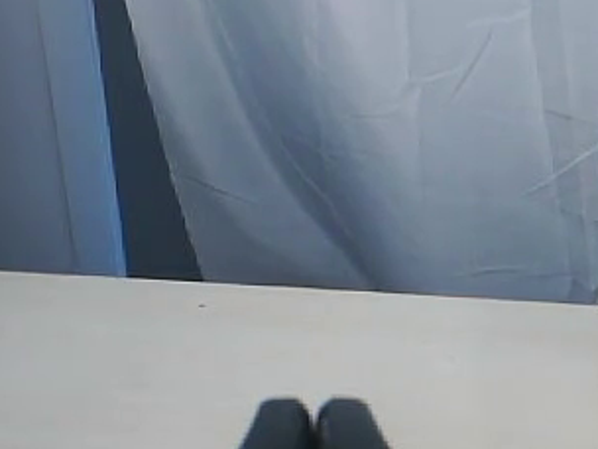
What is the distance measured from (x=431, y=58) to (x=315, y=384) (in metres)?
0.311

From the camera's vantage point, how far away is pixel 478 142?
2.611 ft

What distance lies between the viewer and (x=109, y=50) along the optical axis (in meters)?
0.991

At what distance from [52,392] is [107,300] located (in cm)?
11.2

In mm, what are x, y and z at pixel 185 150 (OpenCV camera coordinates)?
(-114, -75, 976)

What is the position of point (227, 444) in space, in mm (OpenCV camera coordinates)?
(-40, 122, 541)

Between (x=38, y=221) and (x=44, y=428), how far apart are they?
669mm

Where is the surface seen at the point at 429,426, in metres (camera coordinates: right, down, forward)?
(0.074, 0.114, 0.550)

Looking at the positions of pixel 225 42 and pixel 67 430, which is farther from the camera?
pixel 225 42

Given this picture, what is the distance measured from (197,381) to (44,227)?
0.655m

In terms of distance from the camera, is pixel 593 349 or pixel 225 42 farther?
pixel 225 42

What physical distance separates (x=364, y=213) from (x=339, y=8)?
202 millimetres

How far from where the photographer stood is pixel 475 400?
0.570 m

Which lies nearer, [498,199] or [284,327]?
[284,327]

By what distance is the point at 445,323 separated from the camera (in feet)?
2.123

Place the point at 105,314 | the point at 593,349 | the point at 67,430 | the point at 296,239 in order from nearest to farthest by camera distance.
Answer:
1. the point at 67,430
2. the point at 593,349
3. the point at 105,314
4. the point at 296,239

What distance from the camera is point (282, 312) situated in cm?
66.9

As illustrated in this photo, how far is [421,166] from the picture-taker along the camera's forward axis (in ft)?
2.705

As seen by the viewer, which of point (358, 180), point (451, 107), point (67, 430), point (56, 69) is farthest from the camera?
point (56, 69)

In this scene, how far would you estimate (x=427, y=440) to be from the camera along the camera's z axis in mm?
538

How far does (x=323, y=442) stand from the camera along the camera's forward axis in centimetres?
10.2

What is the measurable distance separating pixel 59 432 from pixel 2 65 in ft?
2.144

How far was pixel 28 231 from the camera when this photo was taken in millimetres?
1202
